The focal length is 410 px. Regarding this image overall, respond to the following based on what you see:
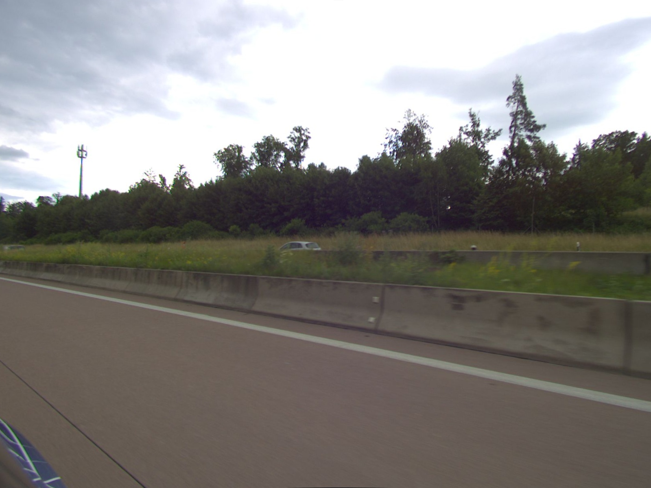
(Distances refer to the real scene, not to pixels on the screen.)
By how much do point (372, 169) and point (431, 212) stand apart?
9.20 metres

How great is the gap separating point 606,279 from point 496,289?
174cm

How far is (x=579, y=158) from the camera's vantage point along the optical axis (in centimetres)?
3789

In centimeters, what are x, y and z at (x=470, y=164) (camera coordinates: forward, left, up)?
(4598, -1665, 892)

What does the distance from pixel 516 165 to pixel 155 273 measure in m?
36.1

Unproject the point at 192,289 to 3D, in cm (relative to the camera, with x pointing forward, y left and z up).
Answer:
(1126, 362, -121)

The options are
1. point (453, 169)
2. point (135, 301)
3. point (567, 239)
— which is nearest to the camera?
point (135, 301)

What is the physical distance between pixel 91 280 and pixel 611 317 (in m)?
17.3

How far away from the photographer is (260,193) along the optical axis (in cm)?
6424

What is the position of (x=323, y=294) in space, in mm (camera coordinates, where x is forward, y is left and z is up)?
(7861, 35, -952)

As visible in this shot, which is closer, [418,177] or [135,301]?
[135,301]

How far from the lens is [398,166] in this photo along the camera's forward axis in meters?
52.7

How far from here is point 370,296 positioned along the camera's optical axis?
711 centimetres

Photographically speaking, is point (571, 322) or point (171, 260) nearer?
point (571, 322)

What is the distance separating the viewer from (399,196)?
4938 centimetres

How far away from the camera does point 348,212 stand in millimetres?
55900

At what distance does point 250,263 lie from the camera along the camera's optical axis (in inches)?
448

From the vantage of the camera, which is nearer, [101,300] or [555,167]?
[101,300]

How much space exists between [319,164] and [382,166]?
701 inches

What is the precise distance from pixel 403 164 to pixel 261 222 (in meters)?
25.1

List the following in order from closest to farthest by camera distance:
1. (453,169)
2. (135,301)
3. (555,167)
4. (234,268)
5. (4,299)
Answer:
1. (234,268)
2. (135,301)
3. (4,299)
4. (555,167)
5. (453,169)

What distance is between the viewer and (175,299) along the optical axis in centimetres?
1146

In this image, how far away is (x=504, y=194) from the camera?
4130 cm
